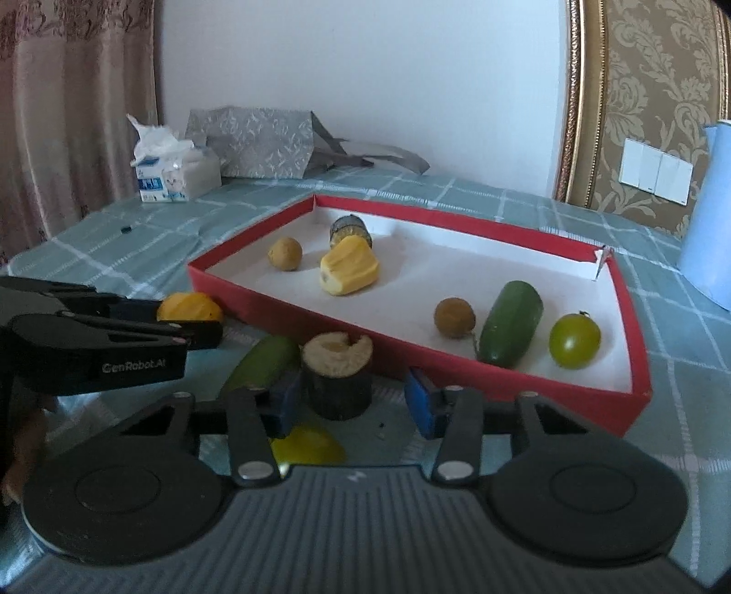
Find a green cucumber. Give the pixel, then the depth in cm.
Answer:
(261, 366), 16.1 cm

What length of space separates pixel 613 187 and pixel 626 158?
2.60 inches

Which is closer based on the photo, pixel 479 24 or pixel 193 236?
pixel 193 236

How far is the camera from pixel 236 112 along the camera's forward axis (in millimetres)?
532

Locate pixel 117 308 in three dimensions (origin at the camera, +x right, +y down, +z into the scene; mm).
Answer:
(-155, 12, 183)

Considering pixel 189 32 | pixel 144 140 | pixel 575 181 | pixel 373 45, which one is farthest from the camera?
pixel 189 32

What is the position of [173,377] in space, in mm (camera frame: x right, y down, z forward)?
(-86, 42, 142)

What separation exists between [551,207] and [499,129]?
26.4 centimetres

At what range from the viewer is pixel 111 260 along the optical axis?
329 millimetres

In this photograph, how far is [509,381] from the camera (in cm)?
14.8

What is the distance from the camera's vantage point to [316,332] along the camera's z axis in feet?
0.633

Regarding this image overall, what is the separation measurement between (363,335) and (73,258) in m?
0.423

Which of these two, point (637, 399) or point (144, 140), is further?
point (144, 140)

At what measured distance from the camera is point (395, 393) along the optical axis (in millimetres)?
182

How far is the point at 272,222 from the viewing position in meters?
0.321

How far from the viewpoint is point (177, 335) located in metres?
0.163

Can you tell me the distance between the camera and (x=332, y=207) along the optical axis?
0.370 meters

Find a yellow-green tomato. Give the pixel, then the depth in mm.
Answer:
(311, 443), 124 mm

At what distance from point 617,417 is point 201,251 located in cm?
38.0
